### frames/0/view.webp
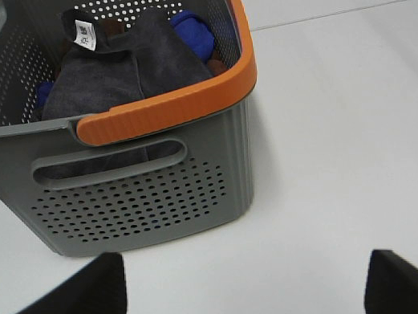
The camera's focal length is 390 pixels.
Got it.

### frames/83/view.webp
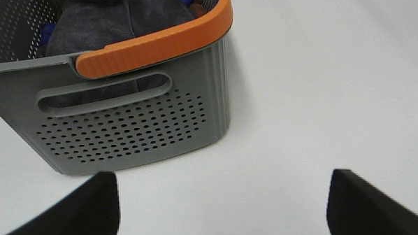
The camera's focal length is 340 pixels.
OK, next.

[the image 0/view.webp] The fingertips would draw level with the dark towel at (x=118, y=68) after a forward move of 41.1 centimeters.
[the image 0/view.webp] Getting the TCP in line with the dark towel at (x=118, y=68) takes 15.2 centimeters to the left and 2.0 centimeters up.
